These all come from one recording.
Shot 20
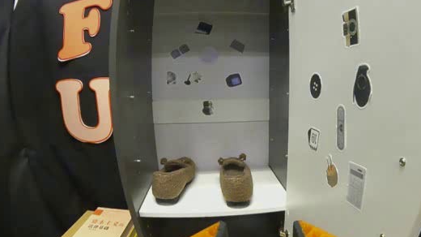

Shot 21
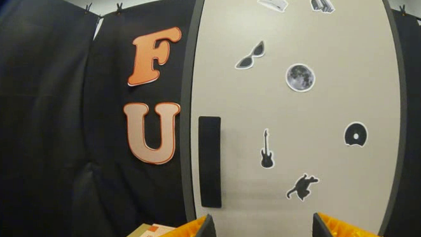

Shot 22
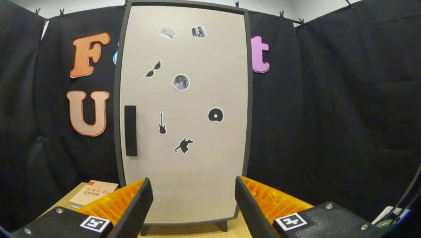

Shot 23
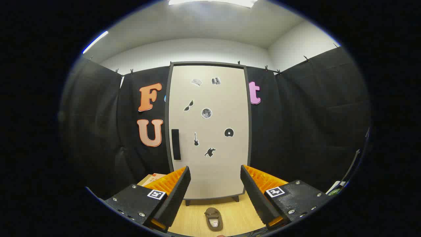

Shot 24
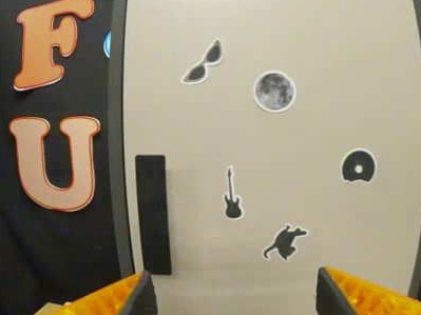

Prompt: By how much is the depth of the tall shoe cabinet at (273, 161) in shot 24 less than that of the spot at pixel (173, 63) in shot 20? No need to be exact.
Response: 16 in

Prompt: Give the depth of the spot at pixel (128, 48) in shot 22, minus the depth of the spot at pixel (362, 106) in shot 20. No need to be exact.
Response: 6 in

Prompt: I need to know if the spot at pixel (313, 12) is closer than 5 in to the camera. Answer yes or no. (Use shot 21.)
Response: no

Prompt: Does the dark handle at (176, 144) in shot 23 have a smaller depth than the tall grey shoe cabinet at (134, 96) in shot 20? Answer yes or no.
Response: yes

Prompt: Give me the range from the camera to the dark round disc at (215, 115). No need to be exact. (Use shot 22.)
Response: 19 in

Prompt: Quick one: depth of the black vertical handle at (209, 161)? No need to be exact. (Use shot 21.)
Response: 11 in

